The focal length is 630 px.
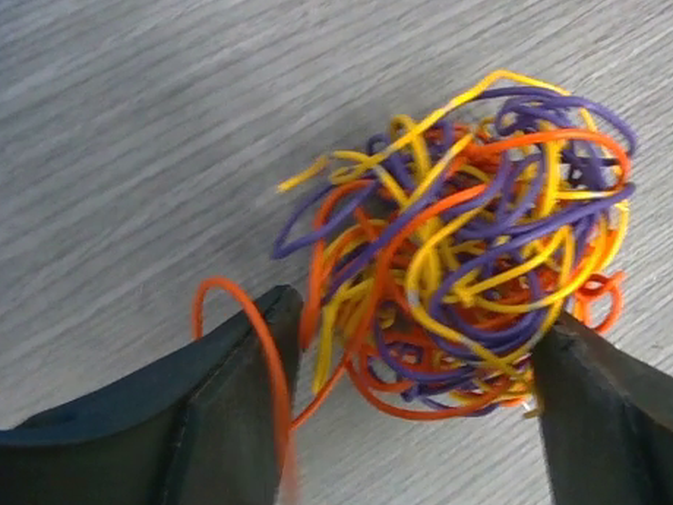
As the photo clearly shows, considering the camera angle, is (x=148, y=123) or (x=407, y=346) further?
(x=148, y=123)

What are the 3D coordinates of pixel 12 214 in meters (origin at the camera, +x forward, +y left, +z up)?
(0.156, 0.073, 0.009)

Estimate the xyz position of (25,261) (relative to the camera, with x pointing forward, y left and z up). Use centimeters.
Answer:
(15.7, 7.1, -0.2)

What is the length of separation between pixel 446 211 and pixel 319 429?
0.084 m

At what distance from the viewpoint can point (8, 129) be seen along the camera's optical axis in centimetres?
15.4

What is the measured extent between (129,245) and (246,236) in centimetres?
2.7

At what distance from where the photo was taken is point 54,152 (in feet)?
0.512

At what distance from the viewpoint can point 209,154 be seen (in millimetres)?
162

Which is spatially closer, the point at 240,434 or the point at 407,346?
the point at 240,434

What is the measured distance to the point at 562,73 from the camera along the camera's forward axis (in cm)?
17.5

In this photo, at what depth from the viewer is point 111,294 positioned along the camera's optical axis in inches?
6.35

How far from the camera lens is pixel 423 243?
0.382ft

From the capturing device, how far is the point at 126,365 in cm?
16.4

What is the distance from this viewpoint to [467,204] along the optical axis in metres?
0.114

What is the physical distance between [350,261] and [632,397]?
0.064 m

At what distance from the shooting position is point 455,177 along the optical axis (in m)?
0.121

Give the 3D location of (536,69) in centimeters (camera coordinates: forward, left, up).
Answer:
(17.4, -5.7, 5.3)

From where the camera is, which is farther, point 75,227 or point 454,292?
point 75,227

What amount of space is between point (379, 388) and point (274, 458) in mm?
28

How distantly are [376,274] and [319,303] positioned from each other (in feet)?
0.059

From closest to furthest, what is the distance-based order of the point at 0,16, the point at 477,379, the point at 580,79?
1. the point at 477,379
2. the point at 0,16
3. the point at 580,79

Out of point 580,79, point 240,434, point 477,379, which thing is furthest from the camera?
point 580,79

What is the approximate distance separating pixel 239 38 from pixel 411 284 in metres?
0.083
